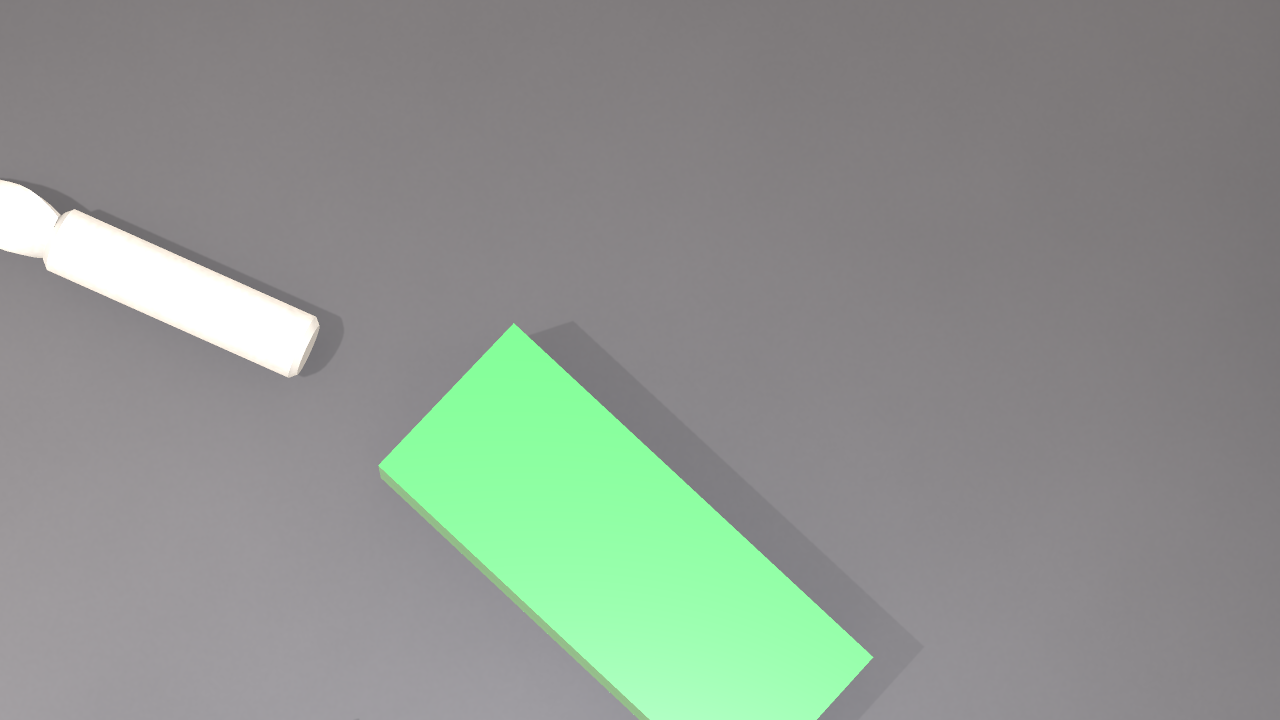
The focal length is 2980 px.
<question>Please give distance of the block located at 615,549 from point 389,203. Report lengths in centimeters. Just the number.</question>
<answer>6.0</answer>
<question>Judging from the image, how far is point 793,189 from point 621,473? Report lengths in centimeters. Just the number.</question>
<answer>5.1</answer>
<question>At what distance from the camera does point 621,473 appear? Report lengths in centimeters. Just the number.</question>
<answer>39.3</answer>
<question>Please tell me the depth of point 551,505 as seen from the camera. Report lengths in centimeters. Just the number.</question>
<answer>39.2</answer>
<question>the depth at the block located at 615,549? Report lengths in centimeters. Just the number.</question>
<answer>39.1</answer>
<question>Quick one: depth of point 820,663? Report lengths in centimeters. Just the number.</question>
<answer>39.1</answer>
